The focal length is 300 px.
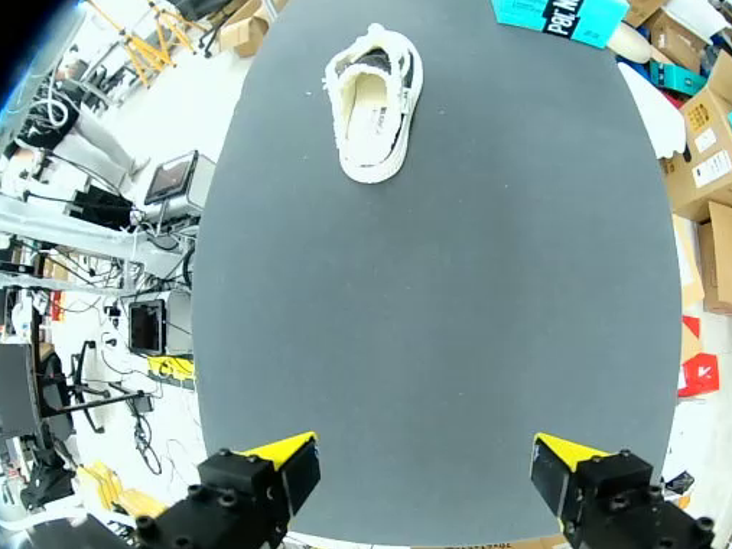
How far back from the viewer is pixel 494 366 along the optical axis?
11.60 inches

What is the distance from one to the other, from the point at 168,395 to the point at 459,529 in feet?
5.194

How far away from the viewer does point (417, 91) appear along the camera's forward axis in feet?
1.188

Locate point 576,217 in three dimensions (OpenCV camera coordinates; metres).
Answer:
(0.250, -0.080, 0.302)

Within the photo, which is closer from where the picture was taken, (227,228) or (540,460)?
(540,460)

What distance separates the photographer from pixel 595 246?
0.955 ft

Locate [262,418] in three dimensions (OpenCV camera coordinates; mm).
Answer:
(-139, 173, 338)

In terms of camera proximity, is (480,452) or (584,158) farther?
(584,158)

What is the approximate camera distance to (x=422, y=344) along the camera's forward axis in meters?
0.314

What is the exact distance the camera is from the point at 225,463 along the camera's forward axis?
0.064m

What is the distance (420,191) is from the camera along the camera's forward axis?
0.344 m

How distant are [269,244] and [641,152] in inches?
22.04

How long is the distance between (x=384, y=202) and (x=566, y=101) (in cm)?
32.5

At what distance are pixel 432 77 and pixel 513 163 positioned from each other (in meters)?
0.184

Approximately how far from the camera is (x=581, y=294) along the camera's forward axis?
0.939 ft

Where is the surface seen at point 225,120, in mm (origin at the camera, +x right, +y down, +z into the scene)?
(-850, -918, 1488)

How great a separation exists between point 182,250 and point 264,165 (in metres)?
1.003

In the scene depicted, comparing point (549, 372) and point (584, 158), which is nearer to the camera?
point (549, 372)

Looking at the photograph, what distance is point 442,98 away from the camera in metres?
0.363

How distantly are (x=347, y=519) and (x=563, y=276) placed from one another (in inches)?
15.98

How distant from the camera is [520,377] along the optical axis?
0.286 metres
